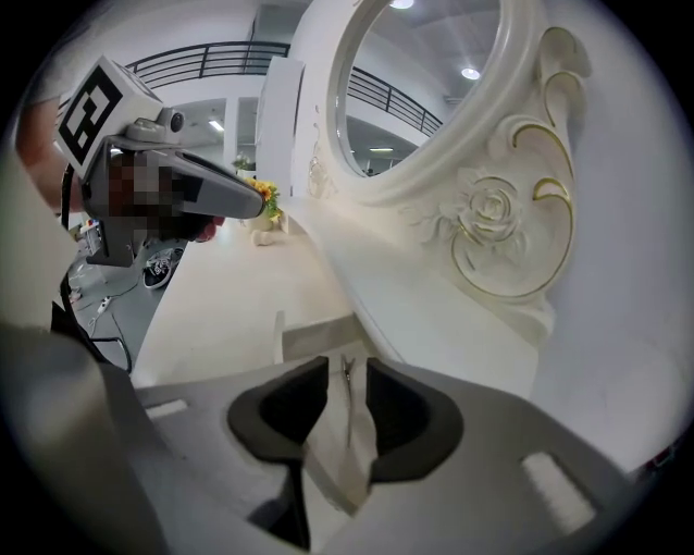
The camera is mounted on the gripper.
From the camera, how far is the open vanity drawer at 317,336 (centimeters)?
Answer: Close to 16.0 centimeters.
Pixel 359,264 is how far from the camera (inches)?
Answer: Estimated at 7.8 inches.
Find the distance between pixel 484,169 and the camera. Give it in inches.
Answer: 4.7 inches or so.
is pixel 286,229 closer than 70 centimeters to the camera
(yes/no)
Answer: yes
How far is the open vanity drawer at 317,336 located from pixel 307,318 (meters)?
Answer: Looks like 0.077 meters.
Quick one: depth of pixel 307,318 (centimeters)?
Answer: It's about 23.2 centimeters away.
